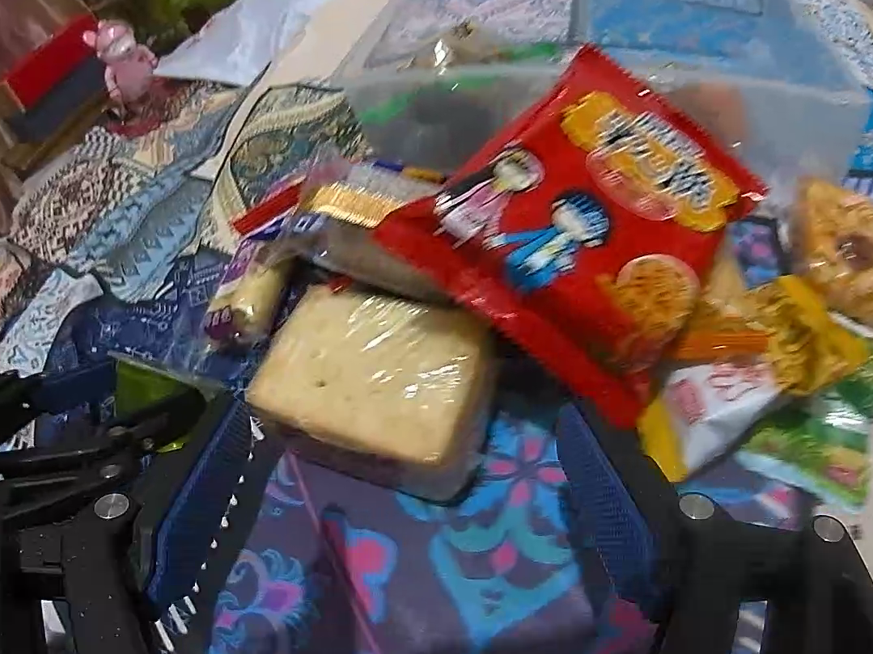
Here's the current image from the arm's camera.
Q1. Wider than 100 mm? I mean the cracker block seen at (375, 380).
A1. no

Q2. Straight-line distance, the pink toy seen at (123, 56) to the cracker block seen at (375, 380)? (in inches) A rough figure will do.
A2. 40 in

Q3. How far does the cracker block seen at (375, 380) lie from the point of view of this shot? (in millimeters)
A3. 156 mm

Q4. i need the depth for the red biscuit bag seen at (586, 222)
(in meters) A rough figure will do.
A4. 0.14 m

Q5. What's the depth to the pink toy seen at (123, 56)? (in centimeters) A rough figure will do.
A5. 85 cm

